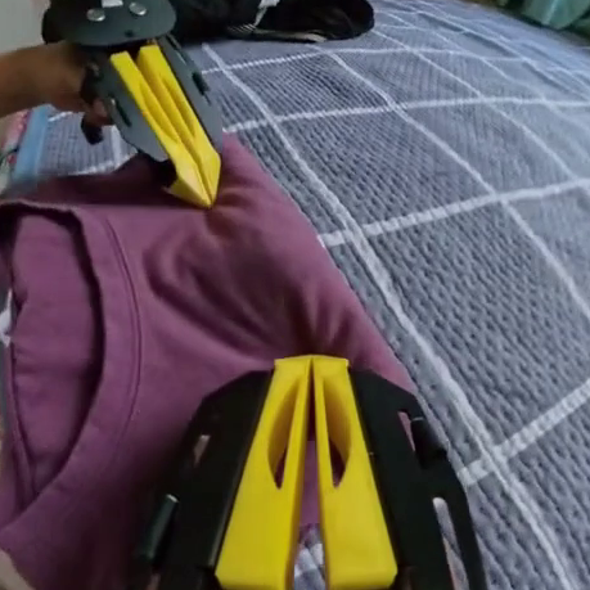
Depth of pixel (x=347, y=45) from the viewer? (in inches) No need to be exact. 23 in.
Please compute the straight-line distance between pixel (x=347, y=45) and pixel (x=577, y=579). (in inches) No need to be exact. 30 in.
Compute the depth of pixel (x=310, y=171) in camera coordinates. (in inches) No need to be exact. 13 in.
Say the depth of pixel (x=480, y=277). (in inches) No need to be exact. 11 in.
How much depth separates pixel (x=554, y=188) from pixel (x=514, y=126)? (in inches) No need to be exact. 3 in.
